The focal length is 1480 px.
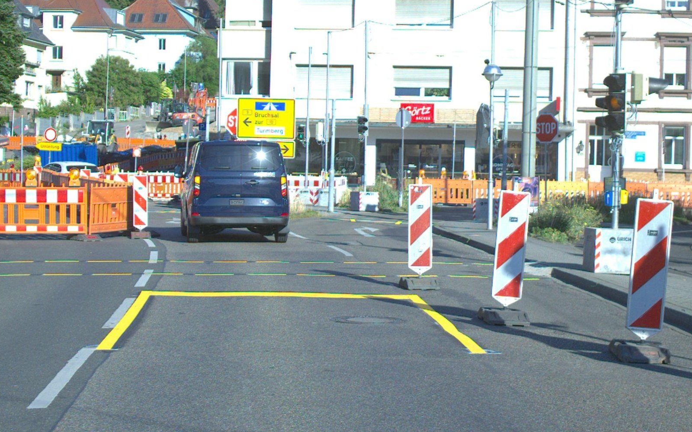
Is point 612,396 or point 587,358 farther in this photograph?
point 587,358

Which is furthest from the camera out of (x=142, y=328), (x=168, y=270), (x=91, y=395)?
(x=168, y=270)

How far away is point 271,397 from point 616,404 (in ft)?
7.36

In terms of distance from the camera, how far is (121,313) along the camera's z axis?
15004 millimetres

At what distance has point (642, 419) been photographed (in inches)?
358

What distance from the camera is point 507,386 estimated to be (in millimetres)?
10309

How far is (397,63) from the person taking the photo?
207ft

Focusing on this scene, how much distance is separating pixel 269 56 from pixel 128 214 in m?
35.1

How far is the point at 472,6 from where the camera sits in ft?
205

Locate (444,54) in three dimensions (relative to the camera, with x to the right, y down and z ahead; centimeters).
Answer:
(418, -680, 6263)

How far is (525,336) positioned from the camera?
1384 cm

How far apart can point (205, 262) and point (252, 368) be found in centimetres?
1187

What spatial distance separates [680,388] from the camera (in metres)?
10.4

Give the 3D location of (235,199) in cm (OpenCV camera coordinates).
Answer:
(-209, -31, 2780)

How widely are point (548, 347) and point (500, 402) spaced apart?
2.77 metres

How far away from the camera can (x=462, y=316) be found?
49.7 feet

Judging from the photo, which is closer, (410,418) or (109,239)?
(410,418)

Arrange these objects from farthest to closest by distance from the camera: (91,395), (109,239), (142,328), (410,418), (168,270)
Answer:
(109,239), (168,270), (142,328), (91,395), (410,418)

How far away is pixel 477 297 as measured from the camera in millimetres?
17630

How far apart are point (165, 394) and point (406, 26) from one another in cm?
5406

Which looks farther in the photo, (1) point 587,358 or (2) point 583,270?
(2) point 583,270

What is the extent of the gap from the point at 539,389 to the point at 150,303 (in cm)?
672

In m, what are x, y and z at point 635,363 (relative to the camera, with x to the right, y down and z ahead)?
(2.26, 1.14, 11.62)
